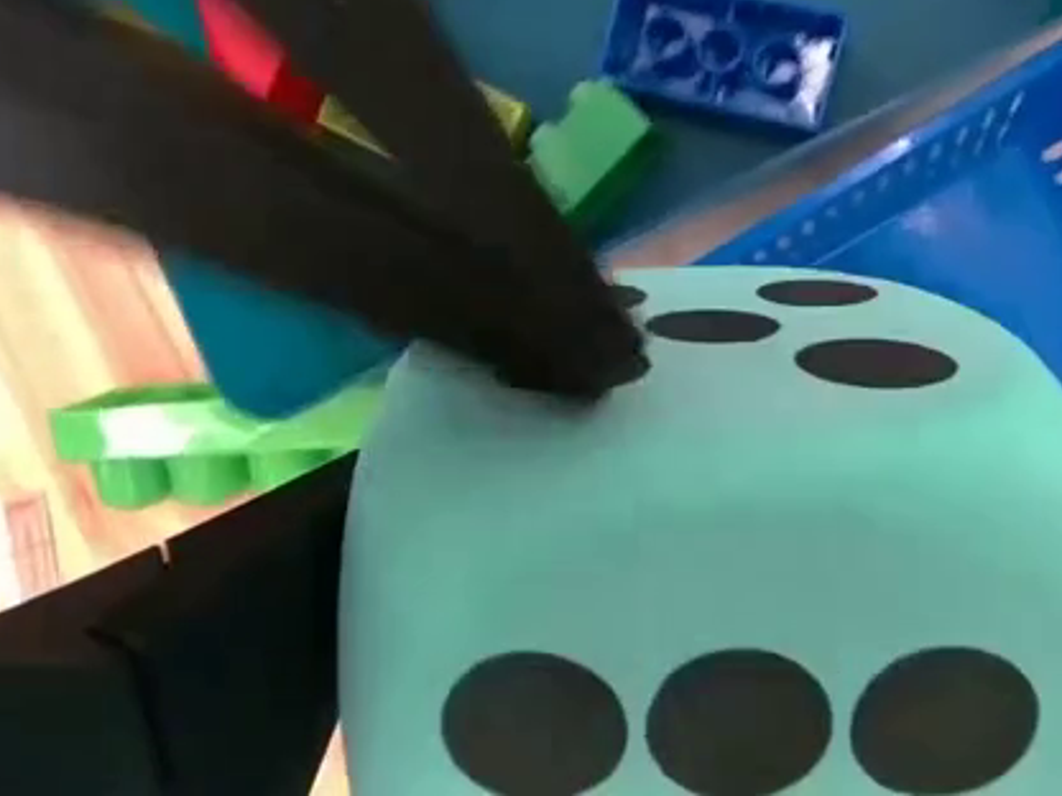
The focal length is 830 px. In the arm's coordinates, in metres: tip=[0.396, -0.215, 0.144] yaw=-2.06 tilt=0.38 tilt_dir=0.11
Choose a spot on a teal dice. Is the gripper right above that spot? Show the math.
Teal dice: at (672, 389)
Going straight down, the gripper lands at: (714, 480)
Gap right in the image ≈ 0.000 m
Gap up in the image ≈ 0.015 m
Image right, in the arm's axes = (cos(yaw), sin(yaw)) = (cos(-2.06), sin(-2.06)) = (-0.470, -0.883)
Image up, in the arm's axes = (-sin(yaw), cos(yaw)) = (0.883, -0.470)
Move = gap right × image right + gap up × image up = 0.000 × (-0.470, -0.883) + 0.015 × (0.883, -0.470) = (0.013, -0.007) m
Target = tip + move = (0.396, -0.215) + (0.013, -0.007) = (0.409, -0.222) m
Length of the move = √(0.013² + (-0.007)²) = 0.015 m
Lined up (within 0.02 m)? 0.015 < 0.02, so yes
